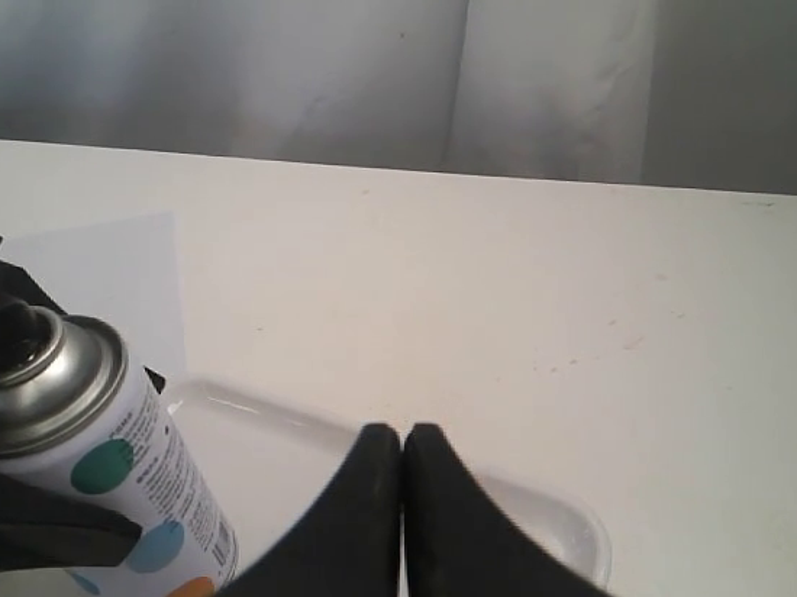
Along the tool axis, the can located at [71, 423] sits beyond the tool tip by 0.08 m.
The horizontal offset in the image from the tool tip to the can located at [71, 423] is 0.09 m left.
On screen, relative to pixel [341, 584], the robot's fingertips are higher.
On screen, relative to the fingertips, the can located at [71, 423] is higher.
